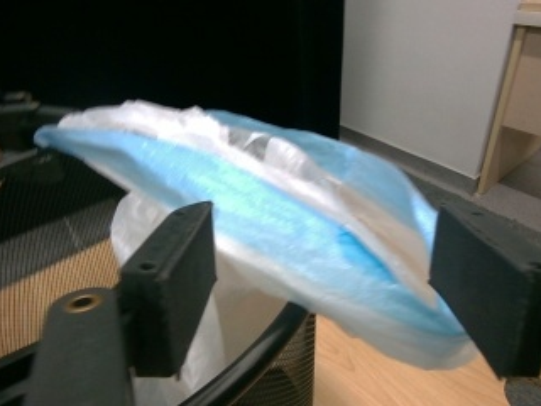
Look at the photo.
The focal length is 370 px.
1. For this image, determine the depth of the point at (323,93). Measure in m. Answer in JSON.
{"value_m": 1.571}
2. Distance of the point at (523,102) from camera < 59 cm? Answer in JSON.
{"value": false}
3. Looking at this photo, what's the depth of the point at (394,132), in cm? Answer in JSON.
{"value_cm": 173.3}
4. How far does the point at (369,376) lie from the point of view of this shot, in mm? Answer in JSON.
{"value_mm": 373}
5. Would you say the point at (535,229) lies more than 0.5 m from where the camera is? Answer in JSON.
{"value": true}
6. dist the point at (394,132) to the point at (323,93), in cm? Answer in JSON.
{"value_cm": 42.3}
